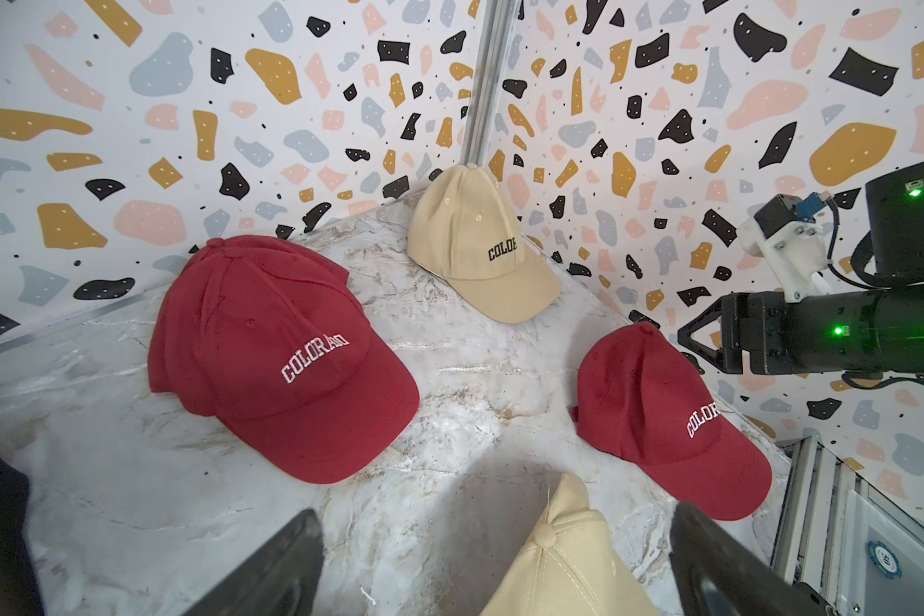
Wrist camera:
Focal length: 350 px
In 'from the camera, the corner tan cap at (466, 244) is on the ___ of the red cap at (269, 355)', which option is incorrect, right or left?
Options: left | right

left

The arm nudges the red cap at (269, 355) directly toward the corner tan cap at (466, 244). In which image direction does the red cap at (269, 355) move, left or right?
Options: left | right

right

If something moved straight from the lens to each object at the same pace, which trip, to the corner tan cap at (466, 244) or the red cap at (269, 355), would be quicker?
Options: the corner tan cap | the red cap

the red cap

